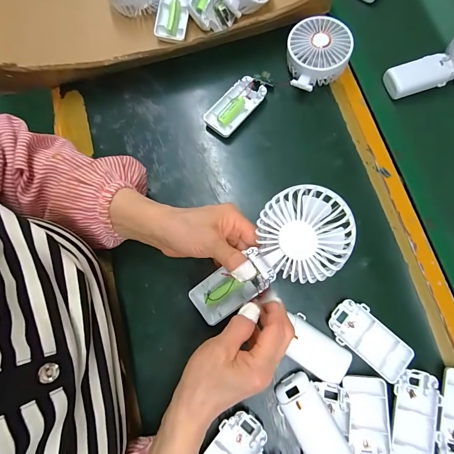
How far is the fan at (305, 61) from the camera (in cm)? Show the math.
Opposite edges: (222, 137), (342, 22)
Real size ≈ 22.5 cm
Apparent size = √((342 − 222)² + (137 − 22)²) = 166 px
Focal length ≈ 280 px
Depth = focal length × real size / apparent size = 280 × 22.5 / 166 = 38.0 cm
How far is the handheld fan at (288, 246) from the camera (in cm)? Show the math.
Opposite edges: (188, 293), (352, 212)
Real size ≈ 17.6 cm
Apparent size = √((352 − 188)² + (293 − 212)²) = 183 px
Depth = focal length × real size / apparent size = 280 × 17.6 / 183 = 26.9 cm
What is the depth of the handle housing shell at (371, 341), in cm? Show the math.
Opposite edges: (334, 309), (407, 367)
Real size ≈ 10.7 cm
Apparent size = √((407 − 334)² + (367 − 309)²) = 93 px
Depth = focal length × real size / apparent size = 280 × 10.7 / 93 = 32.2 cm
